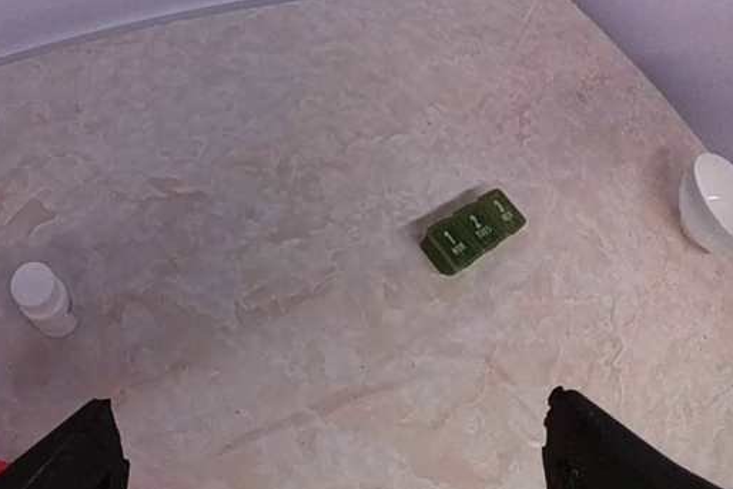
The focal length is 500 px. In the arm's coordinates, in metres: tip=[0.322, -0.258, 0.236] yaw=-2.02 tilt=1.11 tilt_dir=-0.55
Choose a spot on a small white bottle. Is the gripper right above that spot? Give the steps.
Small white bottle: at (37, 292)
Spot straight below the gripper: (264, 481)
Error right in the image ≈ -0.144 m
Error up in the image ≈ 0.091 m
Image right, in the arm's axes = (cos(yaw), sin(yaw)) = (cos(-2.02), sin(-2.02)) = (-0.434, -0.901)
Image up, in the arm's axes = (-sin(yaw), cos(yaw)) = (0.901, -0.434)
Move = error right · image right + error up · image up = -0.144 · (-0.434, -0.901) + 0.091 · (0.901, -0.434) = (0.144, 0.090) m
Goal = tip + move = (0.322, -0.258) + (0.144, 0.090) = (0.466, -0.168) m
Length of the move = √(0.144² + 0.090²) = 0.170 m
Lined up (within 0.02 m)? 0.170 ≥ 0.02, so no
